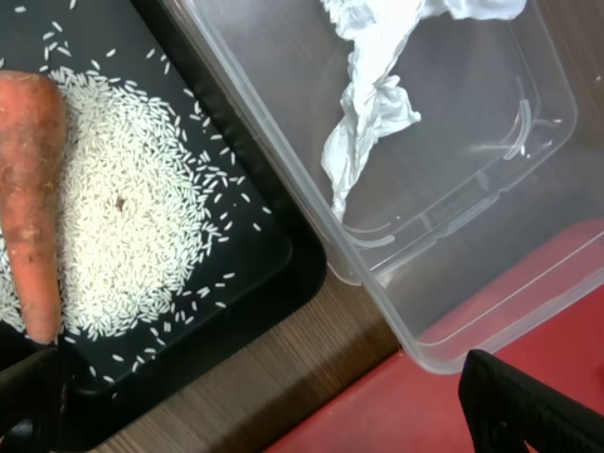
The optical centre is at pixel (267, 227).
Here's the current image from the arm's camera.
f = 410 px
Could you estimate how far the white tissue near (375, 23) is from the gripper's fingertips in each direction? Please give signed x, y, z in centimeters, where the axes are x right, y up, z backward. (5.6, 13.6, -10.8)
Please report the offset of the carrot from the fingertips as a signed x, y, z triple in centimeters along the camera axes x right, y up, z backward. (-11.1, 8.9, -8.9)
